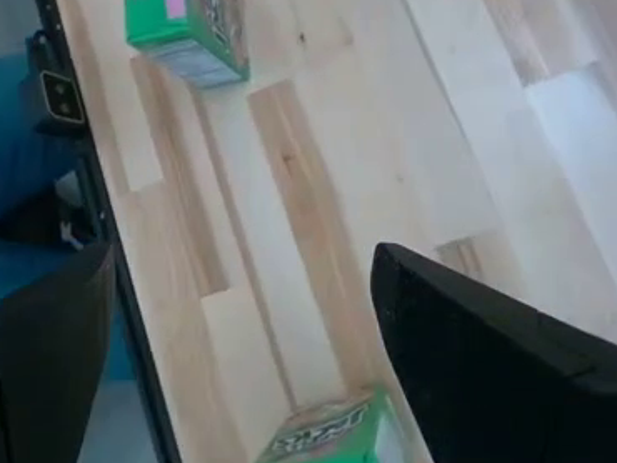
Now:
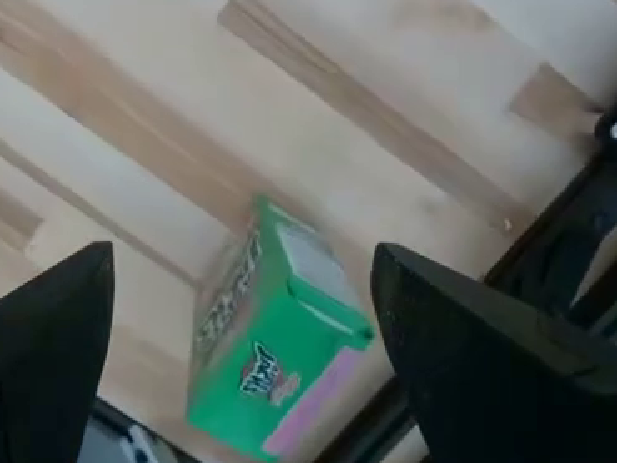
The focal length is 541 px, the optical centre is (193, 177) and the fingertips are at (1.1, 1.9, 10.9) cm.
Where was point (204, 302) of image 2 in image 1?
[294, 424]
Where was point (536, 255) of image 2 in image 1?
out of view
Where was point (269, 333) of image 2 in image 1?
out of view
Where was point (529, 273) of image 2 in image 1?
out of view
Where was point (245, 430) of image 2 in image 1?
out of view
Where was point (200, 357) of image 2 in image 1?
[272, 455]
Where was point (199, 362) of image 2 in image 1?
[269, 457]
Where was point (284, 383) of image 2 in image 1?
out of view
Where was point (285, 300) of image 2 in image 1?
out of view
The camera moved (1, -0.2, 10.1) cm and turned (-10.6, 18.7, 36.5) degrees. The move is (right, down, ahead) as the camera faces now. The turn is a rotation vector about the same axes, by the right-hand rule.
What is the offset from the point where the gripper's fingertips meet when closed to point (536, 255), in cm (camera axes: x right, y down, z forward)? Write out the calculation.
Match in image 1: out of view, so can't triangulate
Depth by eye: about 30.0 cm
Right of the camera: about 19.2 cm
Down from the camera: about 4.4 cm
From the fingertips = (right, down, depth) - fingertips = (19.2, 4.4, 30.0) - (1.1, 1.9, 10.9) = (18.1, 2.5, 19.1) cm
Between the fingers? no
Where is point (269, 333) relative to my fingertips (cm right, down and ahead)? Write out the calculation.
Match in image 1: out of view, so can't triangulate
Depth by eye: about 19.6 cm
Right of the camera = (x - centre x) * depth / focal length = (269 - 193) * 19.6 / 541 = 2.8 cm
Down from the camera = (y - centre y) * depth / focal length = (333 - 177) * 19.6 / 541 = 5.7 cm
From the fingertips = (right, down, depth) - fingertips = (2.8, 5.7, 19.6) - (1.1, 1.9, 10.9) = (1.7, 3.8, 8.7) cm
Between the fingers? no
